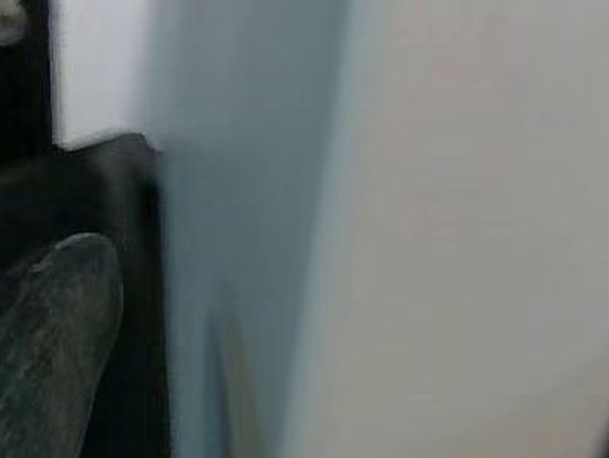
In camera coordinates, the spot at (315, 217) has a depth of 6.2 cm.
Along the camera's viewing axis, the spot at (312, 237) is 6.3 cm out.
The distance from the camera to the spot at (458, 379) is 6.4 cm.
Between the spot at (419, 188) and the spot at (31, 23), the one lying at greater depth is the spot at (31, 23).
